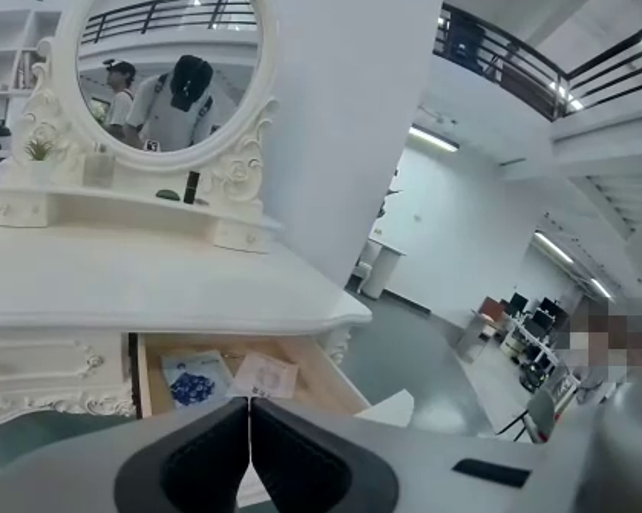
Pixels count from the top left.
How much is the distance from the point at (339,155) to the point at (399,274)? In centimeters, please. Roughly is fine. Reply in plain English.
roughly 336 cm
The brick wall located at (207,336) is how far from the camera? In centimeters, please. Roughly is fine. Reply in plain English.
I don't see any brick wall in this image.
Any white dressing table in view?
Yes
